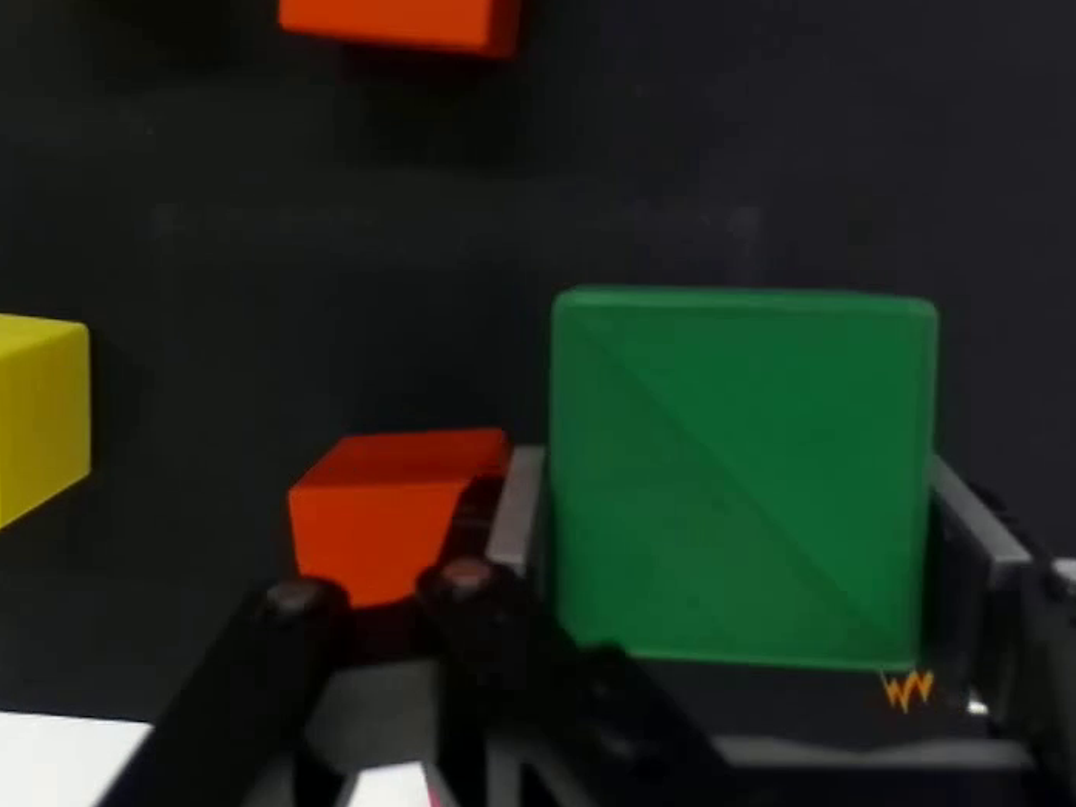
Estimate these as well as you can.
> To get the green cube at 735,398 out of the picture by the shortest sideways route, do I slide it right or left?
right
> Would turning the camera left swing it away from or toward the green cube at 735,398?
away from
